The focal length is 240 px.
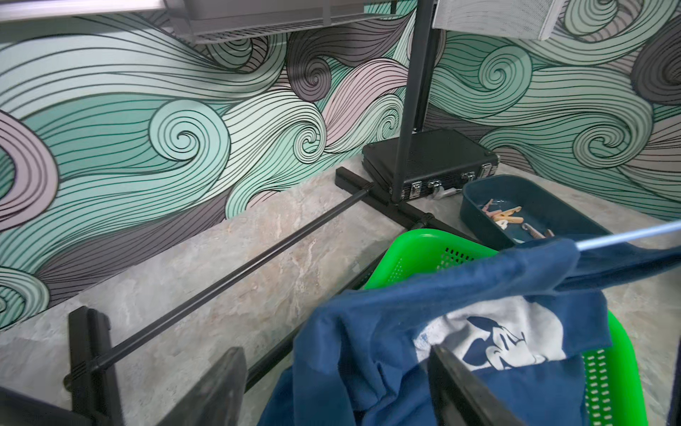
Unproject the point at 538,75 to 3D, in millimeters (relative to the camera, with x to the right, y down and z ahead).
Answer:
(540, -355, 633)

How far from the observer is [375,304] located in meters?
0.161

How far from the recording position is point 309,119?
63.7 cm

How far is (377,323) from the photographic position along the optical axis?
17.4cm

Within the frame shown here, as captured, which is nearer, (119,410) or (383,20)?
(119,410)

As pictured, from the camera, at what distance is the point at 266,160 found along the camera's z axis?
1.991 ft

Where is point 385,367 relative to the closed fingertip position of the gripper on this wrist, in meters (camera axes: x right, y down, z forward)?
(0.043, 0.070, 0.109)

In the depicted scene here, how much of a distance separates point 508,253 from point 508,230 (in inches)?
15.80

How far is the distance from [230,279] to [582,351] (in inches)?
18.95

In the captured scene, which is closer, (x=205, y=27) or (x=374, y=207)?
(x=205, y=27)

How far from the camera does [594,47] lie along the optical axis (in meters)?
0.543

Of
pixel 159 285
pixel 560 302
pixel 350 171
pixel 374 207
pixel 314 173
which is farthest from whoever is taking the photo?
pixel 314 173

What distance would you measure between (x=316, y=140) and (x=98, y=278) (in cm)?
56.2

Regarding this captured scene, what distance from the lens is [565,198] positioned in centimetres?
57.4

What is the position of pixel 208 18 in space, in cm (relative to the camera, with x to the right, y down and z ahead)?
(-15.9, -23.1, 29.6)

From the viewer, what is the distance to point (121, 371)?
34.0 centimetres

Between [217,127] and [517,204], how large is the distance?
686 mm

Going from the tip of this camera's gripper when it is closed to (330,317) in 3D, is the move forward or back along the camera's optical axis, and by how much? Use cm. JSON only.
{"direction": "forward", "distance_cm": 6.3}

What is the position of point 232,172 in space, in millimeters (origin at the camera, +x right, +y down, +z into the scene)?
(-244, -100, 563)

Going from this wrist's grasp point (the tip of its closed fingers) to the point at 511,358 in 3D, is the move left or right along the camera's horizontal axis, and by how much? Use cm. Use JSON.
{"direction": "right", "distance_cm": 16.1}

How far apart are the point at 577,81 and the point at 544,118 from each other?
94mm

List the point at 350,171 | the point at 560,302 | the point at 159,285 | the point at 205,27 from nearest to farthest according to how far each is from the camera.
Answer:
the point at 560,302, the point at 205,27, the point at 159,285, the point at 350,171

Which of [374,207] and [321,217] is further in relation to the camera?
[374,207]

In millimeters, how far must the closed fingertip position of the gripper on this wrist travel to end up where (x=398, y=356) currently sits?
144

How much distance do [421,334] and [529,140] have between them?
29.63 inches

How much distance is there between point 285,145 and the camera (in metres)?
0.624

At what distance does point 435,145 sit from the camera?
0.664 m
